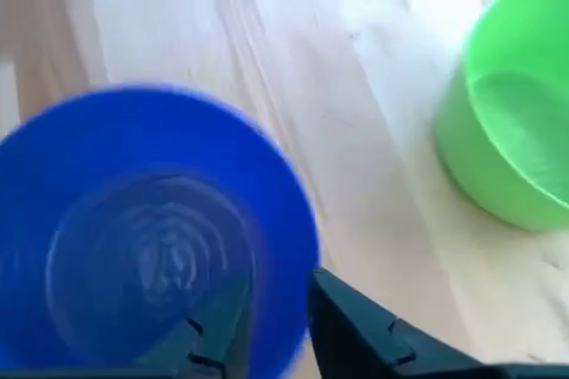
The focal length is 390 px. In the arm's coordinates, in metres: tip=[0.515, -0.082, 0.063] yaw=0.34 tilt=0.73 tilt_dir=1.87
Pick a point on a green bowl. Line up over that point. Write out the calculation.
Green bowl: at (531, 120)
Going straight down, the gripper lands at: (266, 313)
Error right in the image ≈ 0.145 m
Error up in the image ≈ 0.101 m
Image right, in the arm's axes = (cos(yaw), sin(yaw)) = (cos(0.34), sin(0.34)) = (0.943, 0.333)
Image up, in the arm's axes = (-sin(yaw), cos(yaw)) = (-0.333, 0.943)
Move = error right × image right + error up × image up = 0.145 × (0.943, 0.333) + 0.101 × (-0.333, 0.943) = (0.103, 0.144) m
Goal = tip + move = (0.515, -0.082) + (0.103, 0.144) = (0.618, 0.062) m
Distance to move = √(0.103² + 0.144²) = 0.177 m
Lined up before the move (within 0.02 m)? 0.177 ≥ 0.02, so no
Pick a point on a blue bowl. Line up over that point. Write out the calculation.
Blue bowl: at (73, 272)
Going straight down, the gripper lands at: (266, 313)
Error right in the image ≈ -0.079 m
Error up in the image ≈ 0.014 m
Image right, in the arm's axes = (cos(yaw), sin(yaw)) = (cos(0.34), sin(0.34)) = (0.943, 0.333)
Image up, in the arm's axes = (-sin(yaw), cos(yaw)) = (-0.333, 0.943)
Move = error right × image right + error up × image up = -0.079 × (0.943, 0.333) + 0.014 × (-0.333, 0.943) = (-0.079, -0.013) m
Goal = tip + move = (0.515, -0.082) + (-0.079, -0.013) = (0.436, -0.095) m
Distance to move = √((-0.079)² + (-0.013)²) = 0.080 m
Lined up before the move (within 0.02 m)? 0.080 ≥ 0.02, so no
